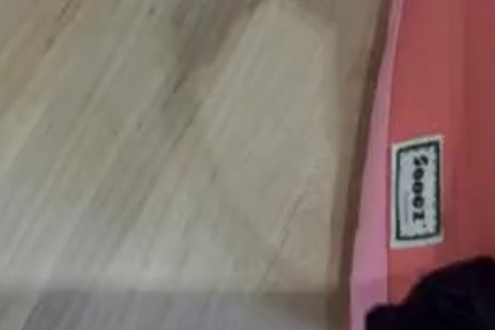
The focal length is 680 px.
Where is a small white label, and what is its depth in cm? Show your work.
Pixel: (415, 153)
Endpoints: (416, 140), (416, 245)
Apparent size = 245 - 140 = 105 px
Real size: about 3.4 cm
Distance from the camera = focal length * real size / apparent size = 680 * 3.4 / 105 = 22.0 cm
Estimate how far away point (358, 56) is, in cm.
28.3
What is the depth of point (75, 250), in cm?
23.5
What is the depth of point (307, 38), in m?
0.278
